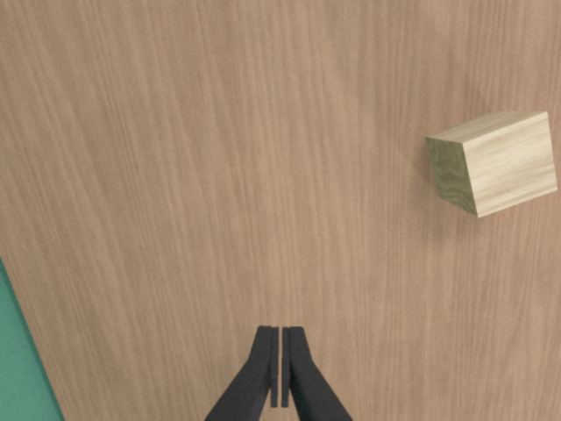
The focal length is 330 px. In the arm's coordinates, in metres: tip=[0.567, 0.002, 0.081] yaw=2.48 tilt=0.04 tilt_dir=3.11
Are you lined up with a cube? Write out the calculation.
Cube: at (493, 160)
Where the gripper would land: (278, 262)
Offset right in the picture ≈ 0.085 m
Offset up in the picture ≈ 0.062 m
Picture right, in the arm's axes = (cos(yaw), sin(yaw)) = (cos(2.48), sin(2.48)) = (-0.789, 0.614)
Picture up, in the arm's axes = (-sin(yaw), cos(yaw)) = (-0.614, -0.789)
Move = offset right * picture right + offset up * picture up = 0.085 * (-0.789, 0.614) + 0.062 * (-0.614, -0.789) = (-0.105, 0.003) m
Target = tip + move = (0.567, 0.002) + (-0.105, 0.003) = (0.462, 0.005) m
Distance to move = sqrt((-0.105)^2 + 0.003^2) = 0.105 m
Lined up (within 0.02 m)? 0.105 >= 0.02, so no
